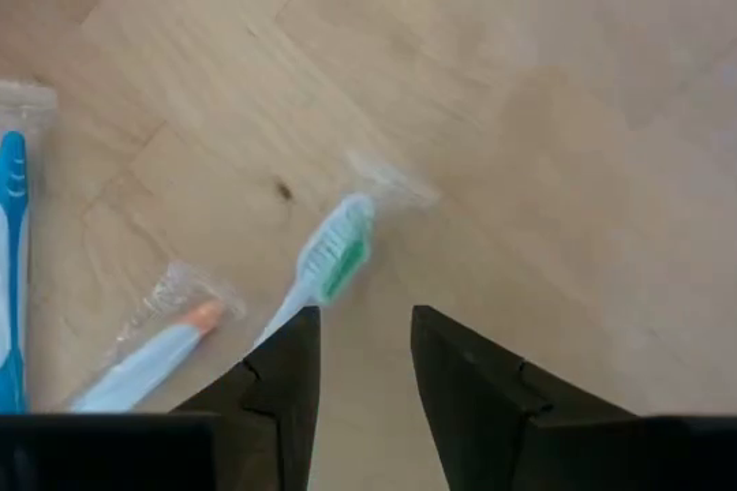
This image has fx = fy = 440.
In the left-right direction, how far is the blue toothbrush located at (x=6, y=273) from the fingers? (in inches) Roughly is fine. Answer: left 5
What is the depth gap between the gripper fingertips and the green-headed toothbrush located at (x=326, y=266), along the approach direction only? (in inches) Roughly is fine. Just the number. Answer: 1
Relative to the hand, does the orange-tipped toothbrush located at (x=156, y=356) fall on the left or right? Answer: left
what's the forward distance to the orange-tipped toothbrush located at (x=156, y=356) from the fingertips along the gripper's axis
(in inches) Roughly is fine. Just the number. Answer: 1
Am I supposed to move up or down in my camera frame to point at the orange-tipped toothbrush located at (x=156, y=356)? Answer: down
